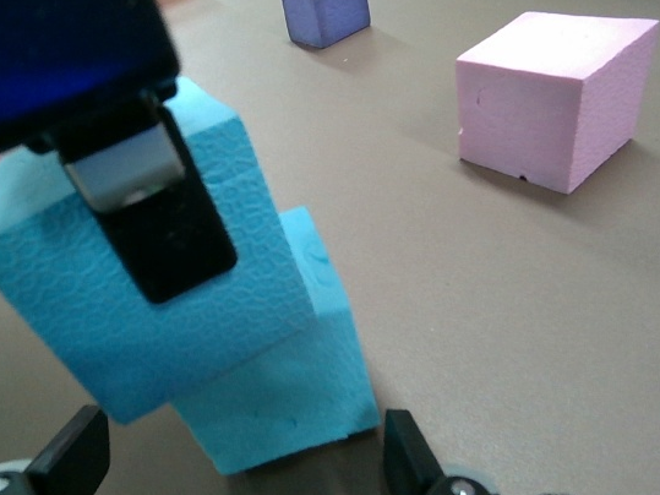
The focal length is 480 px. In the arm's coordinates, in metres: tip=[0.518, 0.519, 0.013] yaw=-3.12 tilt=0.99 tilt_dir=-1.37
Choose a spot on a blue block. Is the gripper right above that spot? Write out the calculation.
Blue block: pixel (138, 353)
Where the gripper would land: (270, 449)
Error right in the picture ≈ -0.008 m
Error up in the picture ≈ -0.015 m (measured in the arm's xy plane; from this camera angle, the point appears above the landing spot)
Picture right, in the arm's axes = (cos(yaw), sin(yaw)) = (cos(-3.12), sin(-3.12)) = (-1.000, -0.022)
Picture up, in the arm's axes = (-sin(yaw), cos(yaw)) = (0.022, -1.000)
Move = error right * picture right + error up * picture up = -0.008 * (-1.000, -0.022) + (-0.015) * (0.022, -1.000) = (0.008, 0.015) m
New position = tip + move = (0.518, 0.519) + (0.008, 0.015) = (0.526, 0.534) m
Distance to move = sqrt(0.008^2 + 0.015^2) = 0.017 m
Lined up (within 0.02 m)? 0.017 < 0.02, so yes
